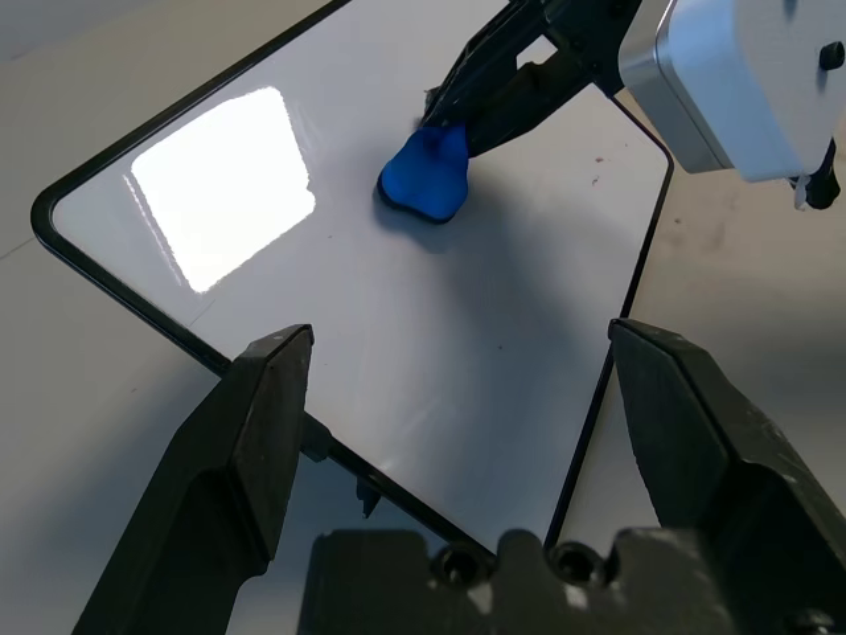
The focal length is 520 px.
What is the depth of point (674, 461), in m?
0.092
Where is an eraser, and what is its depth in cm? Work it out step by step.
Location: (426, 180)
Endpoints: (423, 127), (423, 218)
Span in the image = 218 − 127 = 91 px
True span ≈ 4.0 cm
Distance = focal length × true span ÷ span in the image = 520 × 4.0 ÷ 91 = 22.9 cm
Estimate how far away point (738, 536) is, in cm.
7.8
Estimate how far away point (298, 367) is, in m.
0.113
